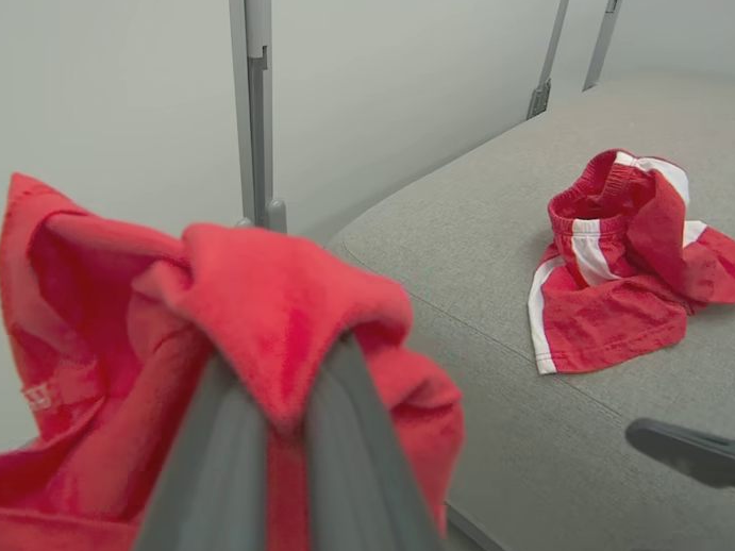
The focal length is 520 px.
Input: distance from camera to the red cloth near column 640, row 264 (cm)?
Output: Its depth is about 46.5cm.
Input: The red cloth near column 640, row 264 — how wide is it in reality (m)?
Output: I'd say 0.170m.
